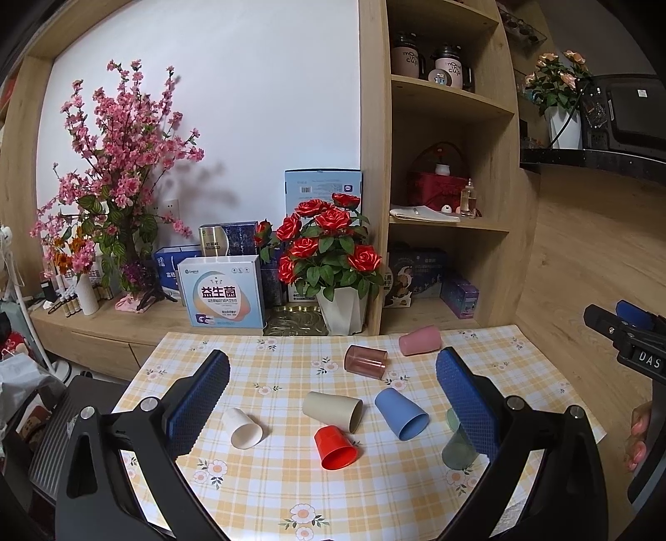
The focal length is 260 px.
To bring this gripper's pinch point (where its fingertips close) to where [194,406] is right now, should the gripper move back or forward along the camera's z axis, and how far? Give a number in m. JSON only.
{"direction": "back", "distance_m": 0.057}

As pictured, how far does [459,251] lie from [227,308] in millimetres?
913

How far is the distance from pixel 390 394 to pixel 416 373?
0.162 metres

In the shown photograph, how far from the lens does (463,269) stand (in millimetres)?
937

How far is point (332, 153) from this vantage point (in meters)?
0.890

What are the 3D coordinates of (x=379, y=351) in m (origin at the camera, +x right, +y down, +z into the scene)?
(0.112, 0.174, 0.573)

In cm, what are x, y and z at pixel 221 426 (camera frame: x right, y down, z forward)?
(-22.3, 30.3, 42.1)

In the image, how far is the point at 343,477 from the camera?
13.23 inches

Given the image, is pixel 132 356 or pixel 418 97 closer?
pixel 418 97

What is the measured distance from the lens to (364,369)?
570mm

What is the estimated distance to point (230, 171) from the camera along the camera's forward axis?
895 millimetres

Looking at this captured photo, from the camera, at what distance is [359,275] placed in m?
0.651

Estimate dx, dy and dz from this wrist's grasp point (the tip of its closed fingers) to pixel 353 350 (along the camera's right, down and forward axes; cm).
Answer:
(5.2, 13.9, 45.7)

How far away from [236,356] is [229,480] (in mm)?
365

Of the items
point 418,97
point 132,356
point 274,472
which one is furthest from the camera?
point 132,356

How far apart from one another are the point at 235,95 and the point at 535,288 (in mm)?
1303

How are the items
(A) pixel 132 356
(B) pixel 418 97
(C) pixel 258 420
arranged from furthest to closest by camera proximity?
(A) pixel 132 356 → (B) pixel 418 97 → (C) pixel 258 420

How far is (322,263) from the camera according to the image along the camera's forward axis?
0.602 m

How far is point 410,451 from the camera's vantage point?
378 millimetres

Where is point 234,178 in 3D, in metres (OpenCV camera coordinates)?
(-0.380, -0.387, 0.906)

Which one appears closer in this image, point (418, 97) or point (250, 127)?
point (418, 97)

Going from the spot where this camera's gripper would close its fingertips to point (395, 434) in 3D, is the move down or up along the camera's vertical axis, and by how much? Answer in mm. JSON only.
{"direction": "down", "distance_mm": 272}

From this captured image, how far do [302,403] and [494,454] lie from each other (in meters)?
0.512

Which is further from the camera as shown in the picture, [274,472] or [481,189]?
[481,189]

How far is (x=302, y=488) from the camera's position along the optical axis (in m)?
0.313

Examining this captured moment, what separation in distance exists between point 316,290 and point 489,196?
659 mm

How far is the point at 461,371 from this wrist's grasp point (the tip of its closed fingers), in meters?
0.068
